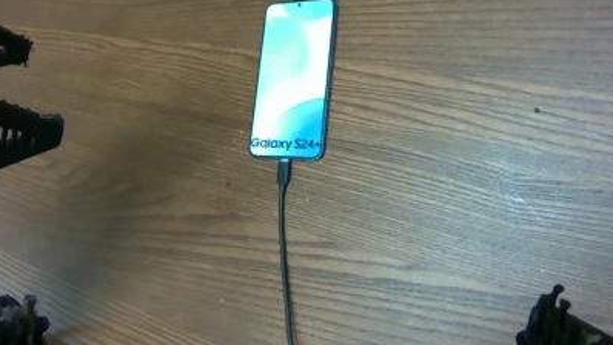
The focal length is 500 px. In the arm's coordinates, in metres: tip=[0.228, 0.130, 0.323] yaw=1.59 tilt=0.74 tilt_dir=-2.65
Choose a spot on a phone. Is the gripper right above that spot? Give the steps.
Phone: at (299, 22)
Going straight down, the gripper lands at: (444, 271)
Offset right in the image ≈ -0.123 m
Offset up in the image ≈ 0.235 m
Image right, in the arm's axes = (cos(yaw), sin(yaw)) = (cos(1.59), sin(1.59)) = (-0.019, 1.000)
Image up, in the arm's axes = (-sin(yaw), cos(yaw)) = (-1.000, -0.019)
Move = offset right · image right + offset up · image up = -0.123 · (-0.019, 1.000) + 0.235 · (-1.000, -0.019) = (-0.233, -0.127) m
Target = tip + move = (0.228, 0.130) + (-0.233, -0.127) = (-0.005, 0.003) m
Distance to move = √((-0.233)² + (-0.127)²) = 0.265 m
Lined up (within 0.02 m)? 0.265 ≥ 0.02, so no
